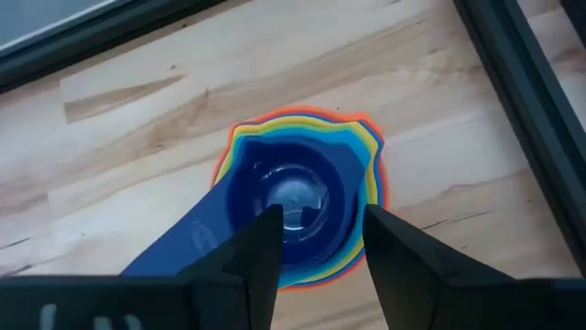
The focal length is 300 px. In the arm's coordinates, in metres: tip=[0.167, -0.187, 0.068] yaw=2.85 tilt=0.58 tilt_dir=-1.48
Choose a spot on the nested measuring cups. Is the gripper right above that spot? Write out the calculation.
Nested measuring cups: pixel (302, 198)
Spot straight below the gripper: (330, 218)
Gap right in the picture ≈ -0.011 m
Gap up in the picture ≈ 0.008 m
Picture right, in the arm's axes = (cos(yaw), sin(yaw)) = (cos(2.85), sin(2.85)) = (-0.958, 0.287)
Picture up, in the arm's axes = (-sin(yaw), cos(yaw)) = (-0.287, -0.958)
Move = gap right · picture right + gap up · picture up = -0.011 · (-0.958, 0.287) + 0.008 · (-0.287, -0.958) = (0.008, -0.011) m
Target = tip + move = (0.167, -0.187) + (0.008, -0.011) = (0.175, -0.198) m
Distance to move = √(0.008² + (-0.011)²) = 0.014 m
Lined up (within 0.02 m)? 0.014 < 0.02, so yes
